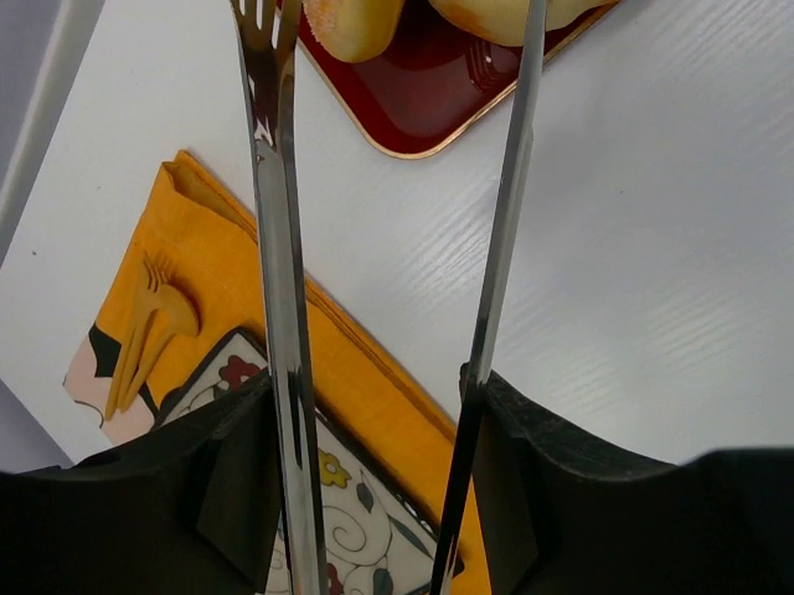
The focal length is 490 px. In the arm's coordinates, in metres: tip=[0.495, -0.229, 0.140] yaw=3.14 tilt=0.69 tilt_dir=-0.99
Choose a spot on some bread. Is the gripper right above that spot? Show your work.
Bread: pixel (354, 30)
Where the gripper would land: (479, 271)
Error right in the picture ≈ -0.032 m
Error up in the picture ≈ 0.101 m
Picture right, in the arm's axes = (cos(yaw), sin(yaw)) = (cos(3.14), sin(3.14)) = (-1.000, 0.002)
Picture up, in the arm's axes = (-sin(yaw), cos(yaw)) = (-0.002, -1.000)
Move = error right × picture right + error up × picture up = -0.032 × (-1.000, 0.002) + 0.101 × (-0.002, -1.000) = (0.032, -0.101) m
Target = tip + move = (0.495, -0.229) + (0.032, -0.101) = (0.527, -0.330) m
Distance to move = √(0.032² + (-0.101)²) = 0.106 m
Lined up (within 0.02 m)? 0.106 ≥ 0.02, so no
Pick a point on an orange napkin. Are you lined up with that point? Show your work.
Orange napkin: pixel (194, 228)
Where the gripper would land: (479, 271)
Error right in the picture ≈ -0.173 m
Error up in the picture ≈ 0.014 m
Picture right, in the arm's axes = (cos(yaw), sin(yaw)) = (cos(3.14), sin(3.14)) = (-1.000, 0.002)
Picture up, in the arm's axes = (-sin(yaw), cos(yaw)) = (-0.002, -1.000)
Move = error right × picture right + error up × picture up = -0.173 × (-1.000, 0.002) + 0.014 × (-0.002, -1.000) = (0.173, -0.014) m
Target = tip + move = (0.495, -0.229) + (0.173, -0.014) = (0.668, -0.243) m
Distance to move = √(0.173² + (-0.014)²) = 0.174 m
Lined up (within 0.02 m)? 0.174 ≥ 0.02, so no
